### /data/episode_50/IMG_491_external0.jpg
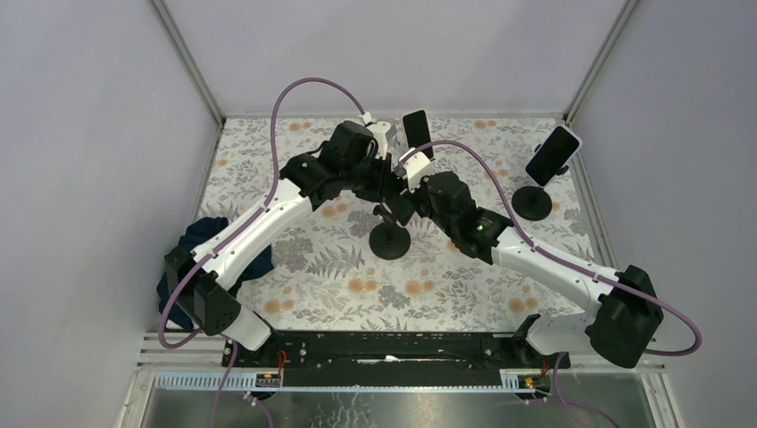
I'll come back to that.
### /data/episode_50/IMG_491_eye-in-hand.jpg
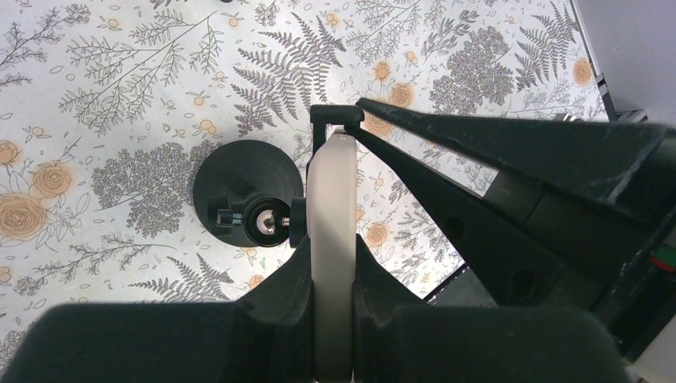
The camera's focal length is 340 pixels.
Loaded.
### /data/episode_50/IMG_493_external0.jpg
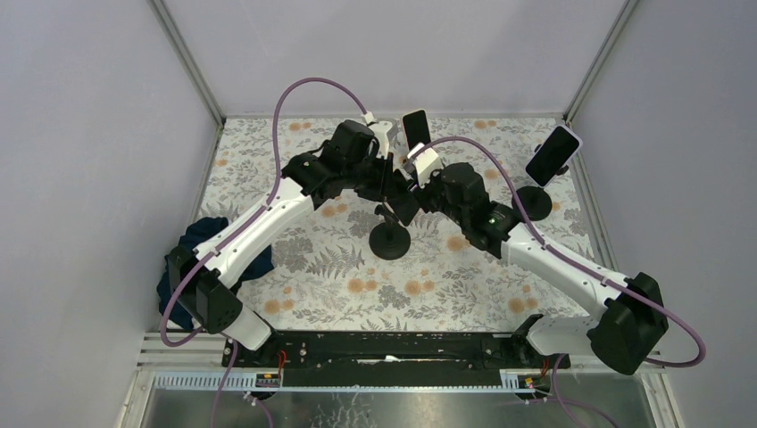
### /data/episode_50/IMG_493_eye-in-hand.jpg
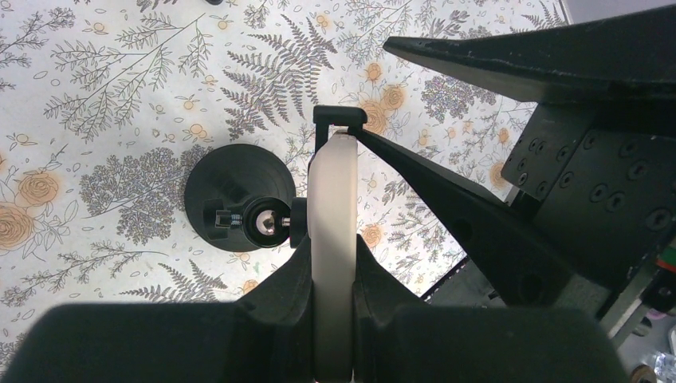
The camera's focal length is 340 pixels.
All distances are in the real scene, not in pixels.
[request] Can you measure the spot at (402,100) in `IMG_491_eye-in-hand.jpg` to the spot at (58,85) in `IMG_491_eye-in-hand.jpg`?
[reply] 34.9 centimeters
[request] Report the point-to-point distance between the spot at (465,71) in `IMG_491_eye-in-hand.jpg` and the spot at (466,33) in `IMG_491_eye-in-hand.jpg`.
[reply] 4.9 centimeters
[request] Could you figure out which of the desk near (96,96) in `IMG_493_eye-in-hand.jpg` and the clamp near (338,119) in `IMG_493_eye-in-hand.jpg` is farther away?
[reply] The desk
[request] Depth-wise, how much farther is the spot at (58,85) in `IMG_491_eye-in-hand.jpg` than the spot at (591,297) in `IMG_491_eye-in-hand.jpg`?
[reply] 21.6 centimeters
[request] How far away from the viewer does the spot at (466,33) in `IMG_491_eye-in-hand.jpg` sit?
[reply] 45.0 centimeters
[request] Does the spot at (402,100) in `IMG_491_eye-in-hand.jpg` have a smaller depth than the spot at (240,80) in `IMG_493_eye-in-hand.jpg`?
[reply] No
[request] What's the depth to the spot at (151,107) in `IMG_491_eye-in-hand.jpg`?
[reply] 32.8 centimeters
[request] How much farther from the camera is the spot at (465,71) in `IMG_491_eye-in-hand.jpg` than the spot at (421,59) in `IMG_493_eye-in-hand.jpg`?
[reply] 30.3 centimeters
